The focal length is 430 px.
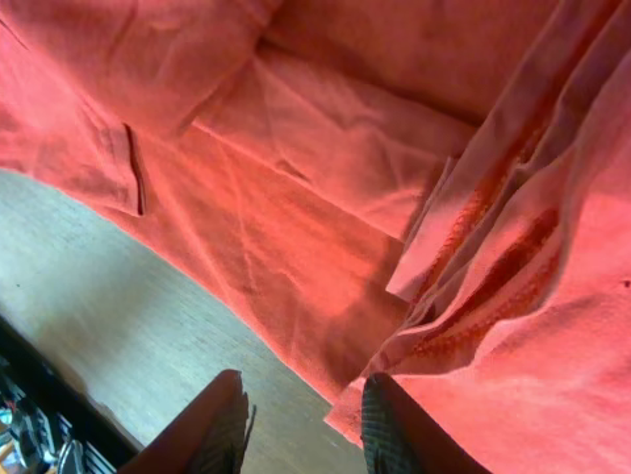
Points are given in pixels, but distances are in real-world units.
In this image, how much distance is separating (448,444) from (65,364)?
0.415 meters

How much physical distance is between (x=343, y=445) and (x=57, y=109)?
8.67 inches

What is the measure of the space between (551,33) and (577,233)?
0.146ft

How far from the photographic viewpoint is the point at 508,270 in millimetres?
107

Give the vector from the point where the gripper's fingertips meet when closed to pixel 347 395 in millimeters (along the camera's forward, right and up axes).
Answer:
(55, 14, -21)

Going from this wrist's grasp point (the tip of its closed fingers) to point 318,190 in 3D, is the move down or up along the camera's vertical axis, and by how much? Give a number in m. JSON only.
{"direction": "up", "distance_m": 0.050}

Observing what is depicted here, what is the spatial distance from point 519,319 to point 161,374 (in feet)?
0.820

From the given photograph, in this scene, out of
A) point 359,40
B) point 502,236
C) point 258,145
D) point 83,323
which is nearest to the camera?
point 502,236

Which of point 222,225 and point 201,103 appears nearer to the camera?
point 201,103

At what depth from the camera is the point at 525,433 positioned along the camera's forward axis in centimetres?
12.6

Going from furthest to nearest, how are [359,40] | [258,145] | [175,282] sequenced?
[175,282] > [258,145] > [359,40]

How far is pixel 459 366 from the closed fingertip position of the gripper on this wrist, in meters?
0.045

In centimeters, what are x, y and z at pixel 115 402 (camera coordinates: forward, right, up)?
(34.9, -16.7, -13.8)

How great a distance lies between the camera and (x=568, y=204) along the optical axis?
91 millimetres

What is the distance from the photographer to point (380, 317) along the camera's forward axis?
0.516 feet

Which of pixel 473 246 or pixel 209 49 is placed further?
pixel 209 49

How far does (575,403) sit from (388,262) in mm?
65

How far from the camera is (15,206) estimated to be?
1.040 feet

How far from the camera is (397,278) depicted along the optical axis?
13.3 centimetres

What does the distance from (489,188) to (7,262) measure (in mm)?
415

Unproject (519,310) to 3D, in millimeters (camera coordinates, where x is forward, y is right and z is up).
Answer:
(104, 49, -18)

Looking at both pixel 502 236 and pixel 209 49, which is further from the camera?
pixel 209 49

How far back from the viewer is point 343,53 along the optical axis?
0.416ft

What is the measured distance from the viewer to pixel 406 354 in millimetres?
129

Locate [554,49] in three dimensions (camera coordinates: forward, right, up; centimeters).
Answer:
(9.5, 5.3, 4.1)

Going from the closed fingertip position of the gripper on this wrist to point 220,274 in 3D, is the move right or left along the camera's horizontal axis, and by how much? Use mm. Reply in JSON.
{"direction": "left", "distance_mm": 40}

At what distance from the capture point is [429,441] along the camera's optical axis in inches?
2.46
